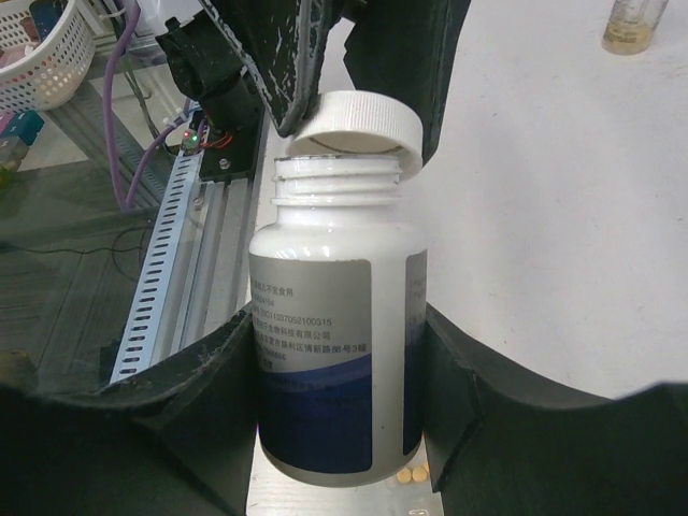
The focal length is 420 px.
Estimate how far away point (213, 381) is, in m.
0.086
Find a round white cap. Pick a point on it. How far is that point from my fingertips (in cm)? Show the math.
Where the fingertips would meet: at (341, 310), depth ≈ 14.9 cm
Round white cap: at (349, 123), depth ≈ 10.2 cm
Forward = object depth − fingertip depth = 10.2 − 14.9 = -4.7 cm
Right of the fingertips ≈ 0.2 cm
Down from the fingertips ≈ -5.1 cm
Total distance = √(forward² + right² + down²) = √((-4.7)² + 0.2² + (-5.1)²) = 6.9 cm
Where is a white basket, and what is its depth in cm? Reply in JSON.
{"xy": [44, 80], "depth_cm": 63.1}
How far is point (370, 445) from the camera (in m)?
0.107
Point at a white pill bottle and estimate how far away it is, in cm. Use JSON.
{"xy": [340, 263], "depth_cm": 9.7}
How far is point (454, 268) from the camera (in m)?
0.378
